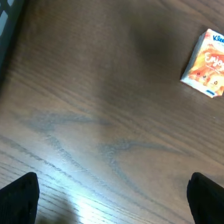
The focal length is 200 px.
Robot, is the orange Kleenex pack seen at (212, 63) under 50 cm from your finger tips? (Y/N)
Y
